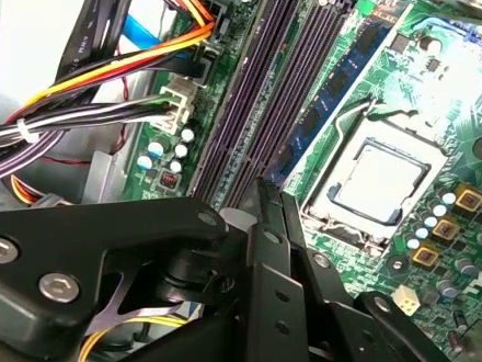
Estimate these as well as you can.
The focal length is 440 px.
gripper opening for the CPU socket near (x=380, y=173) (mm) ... 48
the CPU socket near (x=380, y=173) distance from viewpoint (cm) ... 21
